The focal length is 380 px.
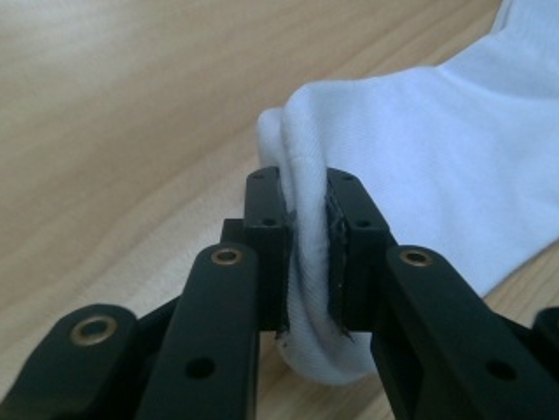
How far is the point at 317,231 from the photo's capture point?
9.2 centimetres

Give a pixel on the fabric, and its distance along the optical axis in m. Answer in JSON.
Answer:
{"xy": [306, 217], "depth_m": 0.094}

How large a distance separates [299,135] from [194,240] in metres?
0.051

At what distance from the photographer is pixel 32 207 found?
4.84 inches

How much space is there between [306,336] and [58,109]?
123 millimetres

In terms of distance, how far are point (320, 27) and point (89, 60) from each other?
0.333 ft

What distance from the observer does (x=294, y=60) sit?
6.47 inches

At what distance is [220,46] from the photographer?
0.163 metres

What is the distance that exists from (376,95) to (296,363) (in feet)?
0.327

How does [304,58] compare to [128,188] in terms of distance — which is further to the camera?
[304,58]

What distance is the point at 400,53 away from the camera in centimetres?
17.4

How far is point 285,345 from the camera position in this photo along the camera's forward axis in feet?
0.295

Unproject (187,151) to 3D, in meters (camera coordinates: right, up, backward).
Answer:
(-0.034, 0.021, -0.139)

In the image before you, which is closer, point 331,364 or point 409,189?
point 331,364

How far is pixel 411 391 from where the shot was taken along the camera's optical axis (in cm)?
6.7

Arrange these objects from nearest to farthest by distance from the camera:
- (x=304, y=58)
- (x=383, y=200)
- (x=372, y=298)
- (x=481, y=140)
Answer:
1. (x=372, y=298)
2. (x=383, y=200)
3. (x=481, y=140)
4. (x=304, y=58)

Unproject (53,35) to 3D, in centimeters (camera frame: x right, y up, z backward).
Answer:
(-9.4, 7.2, -15.5)

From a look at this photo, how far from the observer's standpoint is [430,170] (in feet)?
0.433
